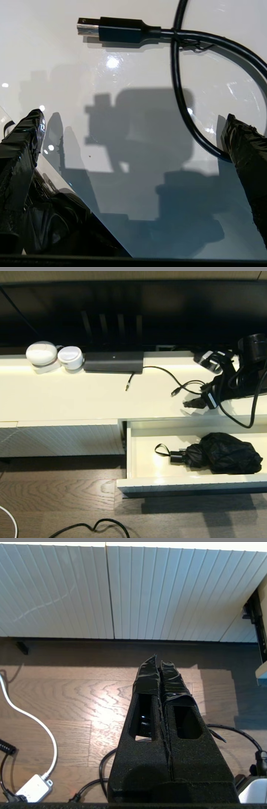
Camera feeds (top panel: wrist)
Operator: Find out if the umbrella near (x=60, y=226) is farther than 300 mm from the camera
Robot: no
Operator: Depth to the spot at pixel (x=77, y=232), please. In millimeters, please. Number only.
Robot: 230
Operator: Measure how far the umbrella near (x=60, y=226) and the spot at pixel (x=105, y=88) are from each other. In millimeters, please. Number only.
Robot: 153
